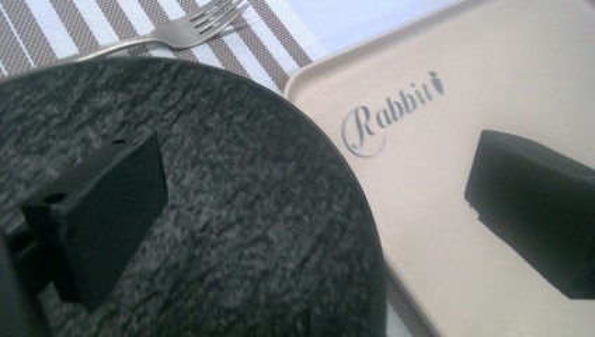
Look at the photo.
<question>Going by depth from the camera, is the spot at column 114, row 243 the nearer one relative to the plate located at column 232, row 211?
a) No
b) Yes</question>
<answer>b</answer>
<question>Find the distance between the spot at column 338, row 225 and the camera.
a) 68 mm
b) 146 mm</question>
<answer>b</answer>
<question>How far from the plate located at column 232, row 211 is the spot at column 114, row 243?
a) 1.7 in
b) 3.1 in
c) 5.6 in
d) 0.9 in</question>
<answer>b</answer>
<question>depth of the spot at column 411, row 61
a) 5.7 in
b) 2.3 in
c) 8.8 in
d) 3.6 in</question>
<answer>c</answer>
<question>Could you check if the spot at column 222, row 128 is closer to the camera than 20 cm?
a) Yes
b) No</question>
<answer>a</answer>
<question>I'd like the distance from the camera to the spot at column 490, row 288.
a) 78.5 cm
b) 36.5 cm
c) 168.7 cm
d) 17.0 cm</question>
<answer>d</answer>
